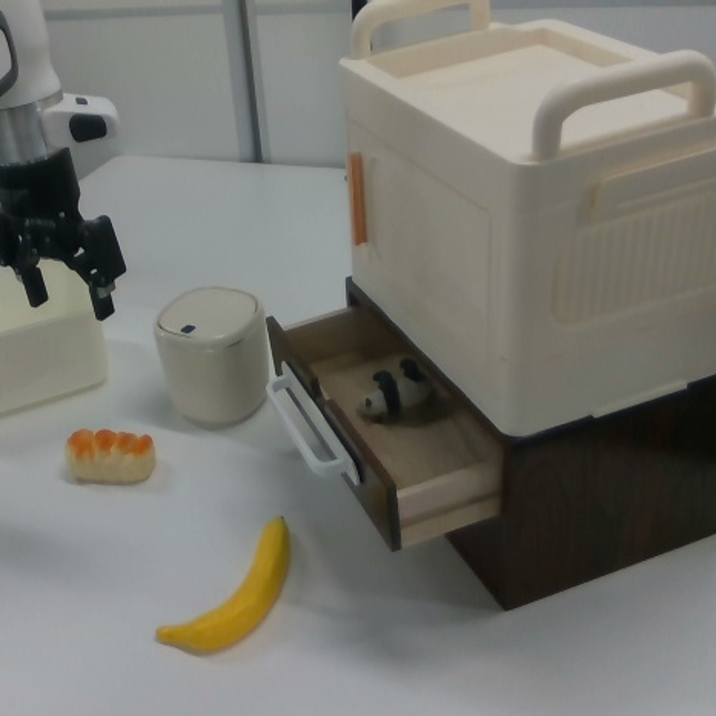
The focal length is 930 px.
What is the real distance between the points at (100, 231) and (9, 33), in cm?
18.6
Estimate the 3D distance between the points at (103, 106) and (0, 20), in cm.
12.0
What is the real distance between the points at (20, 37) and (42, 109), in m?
0.062
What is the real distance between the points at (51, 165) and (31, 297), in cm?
16.5
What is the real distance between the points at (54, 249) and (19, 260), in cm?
6.6
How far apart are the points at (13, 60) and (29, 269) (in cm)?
24.3
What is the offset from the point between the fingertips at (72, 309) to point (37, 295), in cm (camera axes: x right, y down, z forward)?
-3.9, -1.5, 1.7
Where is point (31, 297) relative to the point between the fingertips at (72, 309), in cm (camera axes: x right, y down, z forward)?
-4.4, -1.3, 1.0
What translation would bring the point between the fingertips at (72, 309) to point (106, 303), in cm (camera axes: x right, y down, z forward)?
4.0, -0.3, -4.3
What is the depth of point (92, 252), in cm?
86.1
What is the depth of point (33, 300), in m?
0.955
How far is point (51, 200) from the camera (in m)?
0.848
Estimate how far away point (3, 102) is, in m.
0.791
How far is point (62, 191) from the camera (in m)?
0.852
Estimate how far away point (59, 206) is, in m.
0.854
